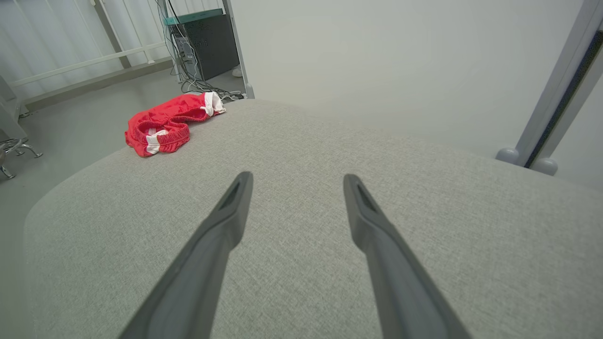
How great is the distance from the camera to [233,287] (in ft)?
0.615

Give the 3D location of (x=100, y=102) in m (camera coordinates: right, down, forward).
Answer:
(-1.839, -0.589, 2.043)

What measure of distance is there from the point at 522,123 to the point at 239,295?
0.616m

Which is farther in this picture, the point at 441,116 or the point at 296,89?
the point at 296,89

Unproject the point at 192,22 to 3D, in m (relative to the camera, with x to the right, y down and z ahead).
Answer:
(-0.850, -1.140, 1.769)

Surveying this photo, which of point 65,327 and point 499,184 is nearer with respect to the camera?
point 65,327

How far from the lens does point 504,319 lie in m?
0.145

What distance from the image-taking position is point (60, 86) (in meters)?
2.190

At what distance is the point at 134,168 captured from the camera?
1.176ft

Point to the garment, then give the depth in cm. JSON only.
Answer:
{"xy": [165, 122], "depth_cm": 44.0}

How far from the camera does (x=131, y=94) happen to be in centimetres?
209.4

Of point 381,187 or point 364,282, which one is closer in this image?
point 364,282

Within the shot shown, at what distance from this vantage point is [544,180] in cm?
26.2

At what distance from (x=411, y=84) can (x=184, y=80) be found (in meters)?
2.089

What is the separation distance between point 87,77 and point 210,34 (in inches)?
60.77

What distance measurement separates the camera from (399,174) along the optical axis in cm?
27.5

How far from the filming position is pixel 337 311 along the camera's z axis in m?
0.163

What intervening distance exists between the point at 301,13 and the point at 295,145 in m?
0.544
